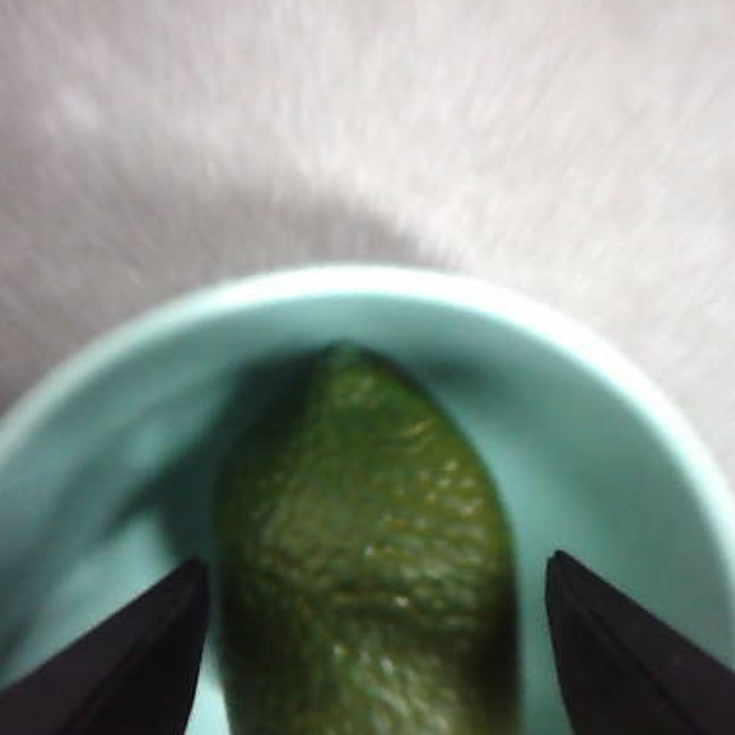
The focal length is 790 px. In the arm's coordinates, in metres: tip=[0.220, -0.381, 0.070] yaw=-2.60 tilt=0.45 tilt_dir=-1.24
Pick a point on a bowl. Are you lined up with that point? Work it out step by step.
Bowl: at (81, 499)
Going straight down, the gripper lands at: (387, 578)
Offset right in the image ≈ -0.050 m
Offset up in the image ≈ 0.012 m
Image right, in the arm's axes = (cos(yaw), sin(yaw)) = (cos(-2.60), sin(-2.60)) = (-0.857, -0.516)
Image up, in the arm's axes = (-sin(yaw), cos(yaw)) = (0.516, -0.857)
Move = offset right * image right + offset up * image up = -0.050 * (-0.857, -0.516) + 0.012 * (0.516, -0.857) = (0.049, 0.016) m
Goal = tip + move = (0.220, -0.381) + (0.049, 0.016) = (0.269, -0.365) m
Length of the move = sqrt(0.049^2 + 0.016^2) = 0.052 m
Lined up (within 0.02 m)? 0.052 >= 0.02, so no
